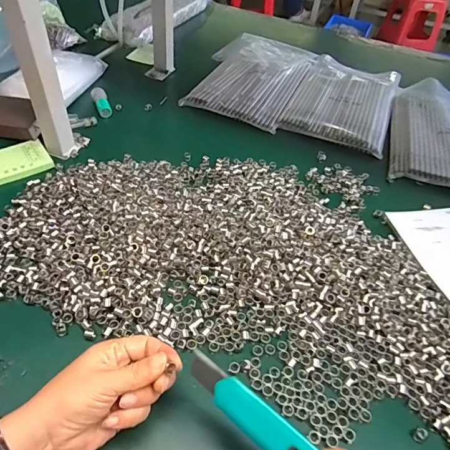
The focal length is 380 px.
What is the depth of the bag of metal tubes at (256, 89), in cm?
77.5
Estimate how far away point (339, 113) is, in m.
0.73
